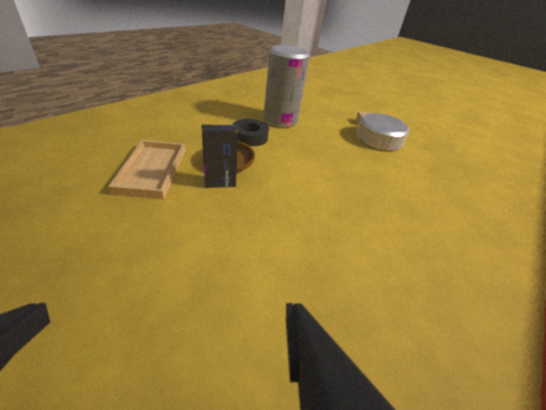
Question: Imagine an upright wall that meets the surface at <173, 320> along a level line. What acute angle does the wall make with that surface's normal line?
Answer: approx. 0 degrees

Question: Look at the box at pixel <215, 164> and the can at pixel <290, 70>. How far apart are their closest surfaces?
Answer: approx. 0.18 m

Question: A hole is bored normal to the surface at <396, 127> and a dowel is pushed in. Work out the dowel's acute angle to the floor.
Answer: approx. 90 degrees

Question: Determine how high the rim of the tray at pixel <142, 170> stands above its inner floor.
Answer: approx. 0.01 m

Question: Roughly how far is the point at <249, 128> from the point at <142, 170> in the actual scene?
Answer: approx. 0.19 m

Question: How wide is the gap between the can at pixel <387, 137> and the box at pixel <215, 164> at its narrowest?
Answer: approx. 0.25 m

